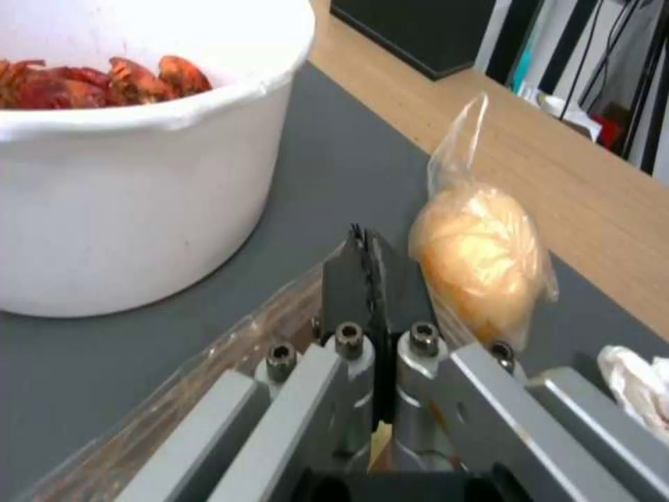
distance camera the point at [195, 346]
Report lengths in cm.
That's 16.6 cm.
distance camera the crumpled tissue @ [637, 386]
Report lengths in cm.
That's 17.4 cm.
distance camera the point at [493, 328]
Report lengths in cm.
That's 18.8 cm.
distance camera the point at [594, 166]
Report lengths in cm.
That's 39.0 cm.
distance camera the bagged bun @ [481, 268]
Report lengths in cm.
That's 18.0 cm.
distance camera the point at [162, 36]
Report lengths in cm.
That's 27.3 cm.
